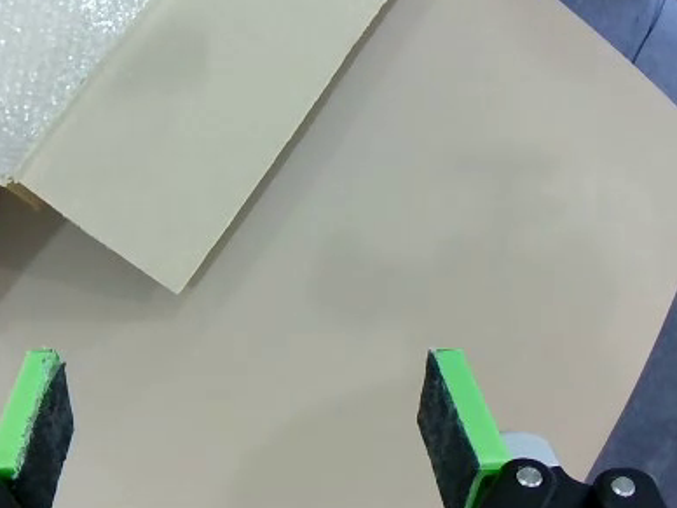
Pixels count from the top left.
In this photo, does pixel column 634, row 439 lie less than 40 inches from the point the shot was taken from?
no
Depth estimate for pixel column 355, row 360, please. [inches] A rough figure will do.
Somewhere near 17 inches.
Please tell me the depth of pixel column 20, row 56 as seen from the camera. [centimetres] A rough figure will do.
Somewhere near 38 centimetres.
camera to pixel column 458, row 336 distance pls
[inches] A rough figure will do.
Maybe 18 inches.
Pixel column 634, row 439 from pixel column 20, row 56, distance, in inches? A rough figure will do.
I get 62 inches.
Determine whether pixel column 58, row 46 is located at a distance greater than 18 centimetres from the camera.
yes
